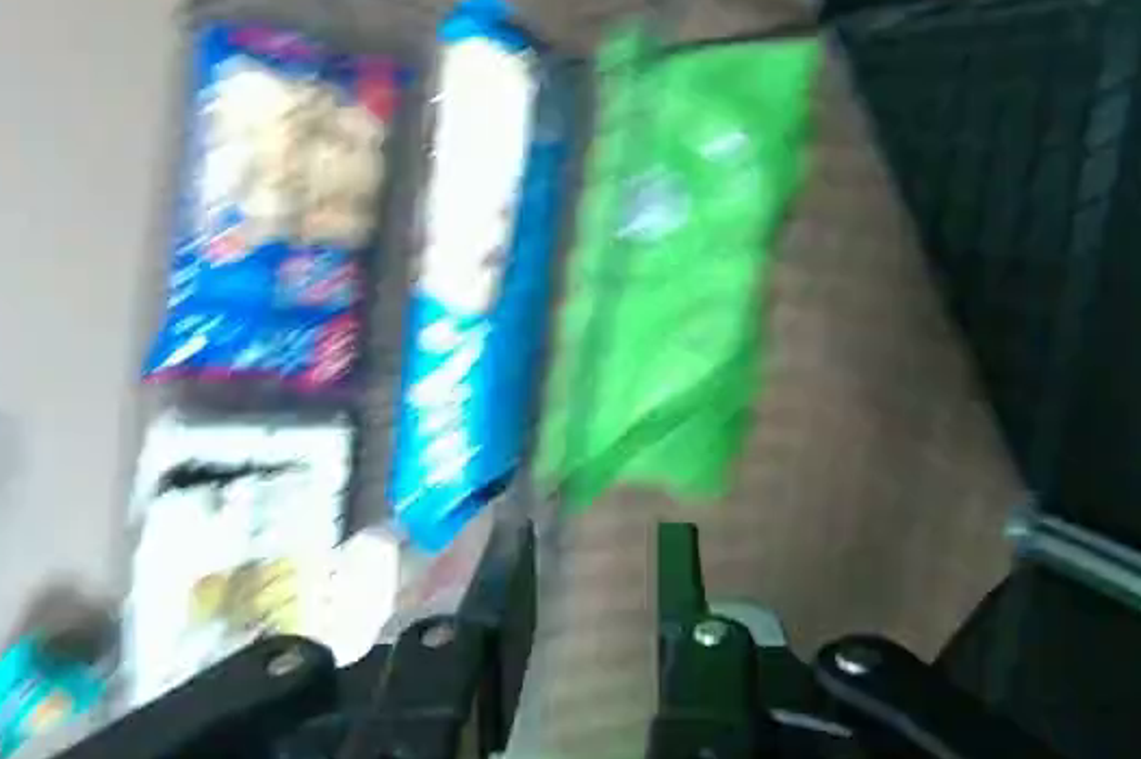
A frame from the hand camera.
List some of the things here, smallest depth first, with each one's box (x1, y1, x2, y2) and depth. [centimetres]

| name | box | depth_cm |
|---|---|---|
| green plastic bag | [536, 30, 820, 505] | 19.7 |
| white snack package | [124, 412, 354, 705] | 46.6 |
| blue snack package | [143, 22, 408, 388] | 46.7 |

